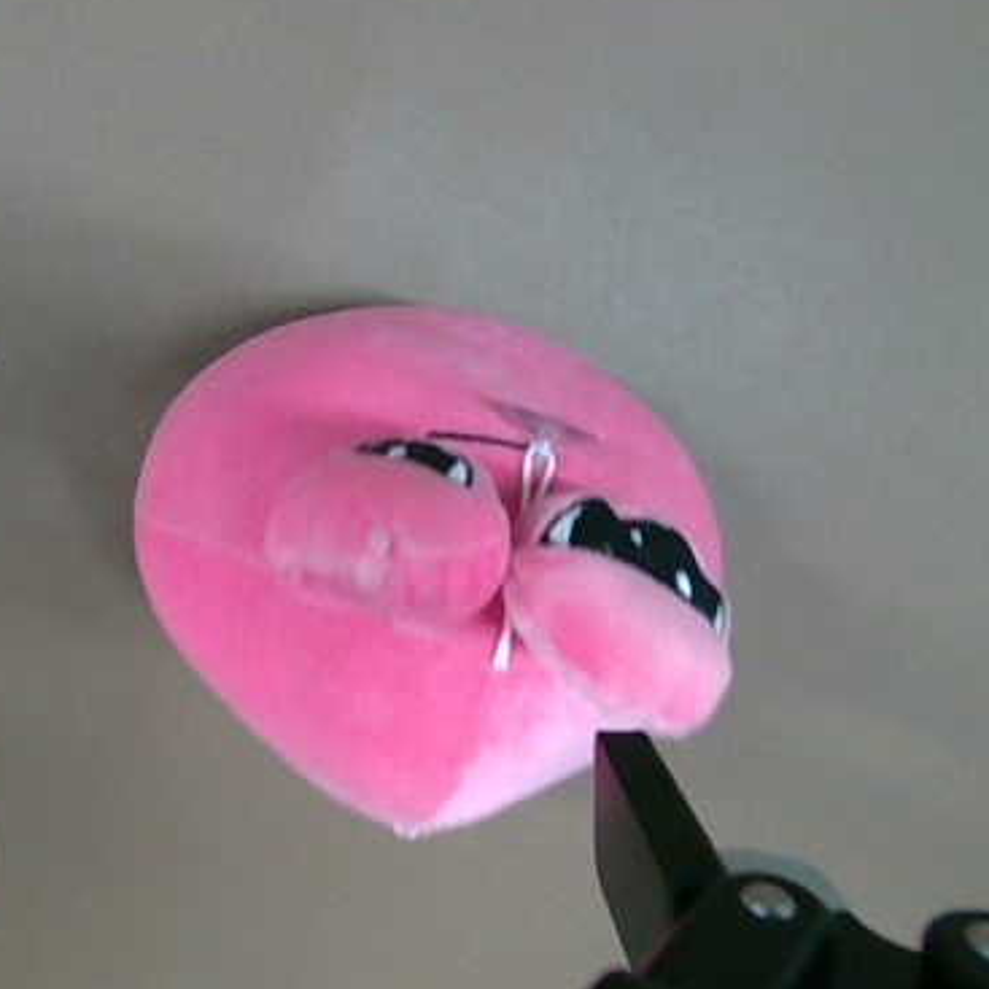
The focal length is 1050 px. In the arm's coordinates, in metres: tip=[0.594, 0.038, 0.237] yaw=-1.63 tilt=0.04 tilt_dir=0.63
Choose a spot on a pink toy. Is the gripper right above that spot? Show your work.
Pink toy: pixel (424, 543)
Where the gripper would land: (314, 614)
Offset right in the picture ≈ 0.024 m
Offset up in the picture ≈ 0.020 m
Picture right, in the arm's axes = (cos(yaw), sin(yaw)) = (cos(-1.63), sin(-1.63)) = (-0.059, -0.998)
Picture up, in the arm's axes = (-sin(yaw), cos(yaw)) = (0.998, -0.059)
Move = offset right × picture right + offset up × picture up = 0.024 × (-0.059, -0.998) + 0.020 × (0.998, -0.059) = (0.019, -0.025) m
New position = tip + move = (0.594, 0.038) + (0.019, -0.025) = (0.613, 0.013) m
Distance to move = √(0.019² + (-0.025)²) = 0.031 m
Lined up (within 0.02 m)? 0.031 ≥ 0.02, so no
